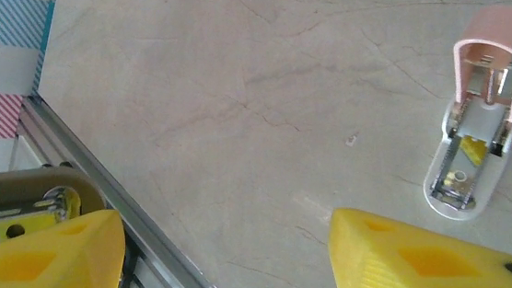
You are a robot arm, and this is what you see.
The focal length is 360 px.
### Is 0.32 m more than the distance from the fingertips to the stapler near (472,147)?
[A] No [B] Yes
[B] Yes

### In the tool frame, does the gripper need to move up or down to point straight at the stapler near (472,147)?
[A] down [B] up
[A] down

